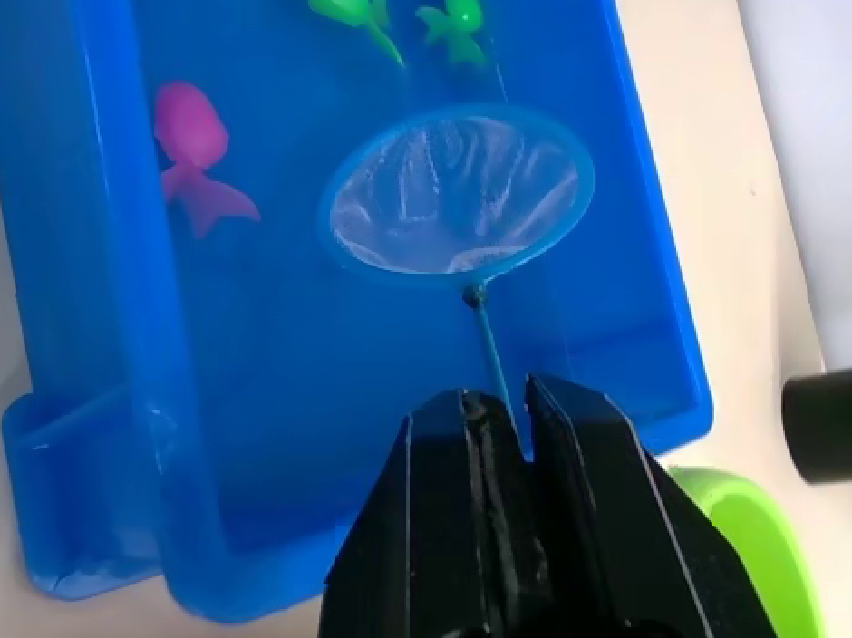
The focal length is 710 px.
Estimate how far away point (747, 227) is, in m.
0.488
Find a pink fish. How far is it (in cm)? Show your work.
Pixel: (191, 135)
Edge pixels: (165, 85), (217, 218)
Size in pixels = √((217 - 165)² + (218 - 85)²) = 143 px
Actual size ≈ 3.6 cm
Depth = focal length · actual size / size in pixels = 710 · 3.6 / 143 = 17.9 cm
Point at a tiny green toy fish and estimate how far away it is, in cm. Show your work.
Pixel: (461, 19)
Edge pixels: (427, 23), (483, 21)
Size in pixels = √((483 - 427)² + (23 - 21)²) = 56 px
Actual size ≈ 2.0 cm
Depth = focal length · actual size / size in pixels = 710 · 2.0 / 56 = 25.4 cm
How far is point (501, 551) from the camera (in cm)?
6.5
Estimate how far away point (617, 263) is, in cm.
23.5
